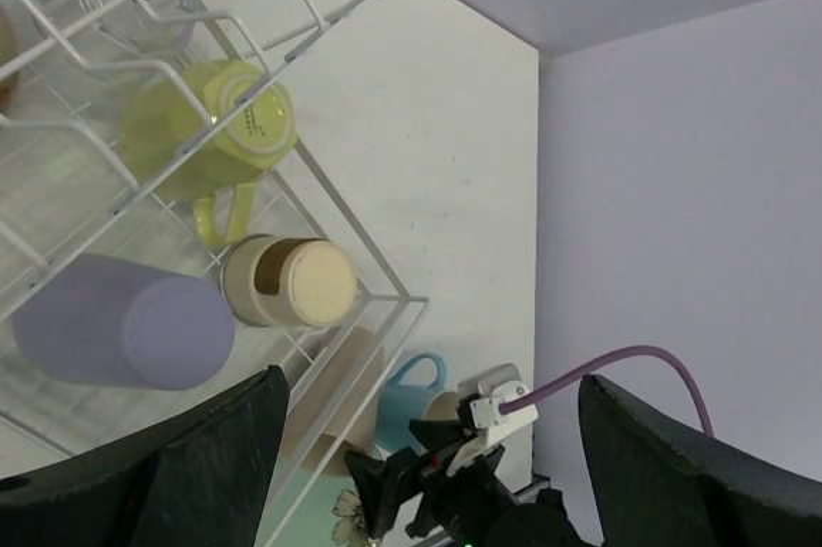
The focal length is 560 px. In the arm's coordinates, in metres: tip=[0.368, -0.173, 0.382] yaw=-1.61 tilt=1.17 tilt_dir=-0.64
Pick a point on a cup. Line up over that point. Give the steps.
Cup: at (279, 280)
Spot straight below the gripper: (123, 345)
Error right in the image: about 0.124 m
Error up in the image: about 0.038 m
Image right, in the arm's axes = (cos(yaw), sin(yaw)) = (cos(-1.61), sin(-1.61)) = (-0.039, -0.999)
Image up, in the arm's axes = (-sin(yaw), cos(yaw)) = (0.999, -0.039)
Move = error right * image right + error up * image up = 0.124 * (-0.039, -0.999) + 0.038 * (0.999, -0.039) = (0.033, -0.125) m
New position = tip + move = (0.368, -0.173) + (0.033, -0.125) = (0.401, -0.298) m
Length of the move = sqrt(0.033^2 + (-0.125)^2) = 0.129 m
Lined up before moving (within 0.02 m)? 0.129 >= 0.02, so no
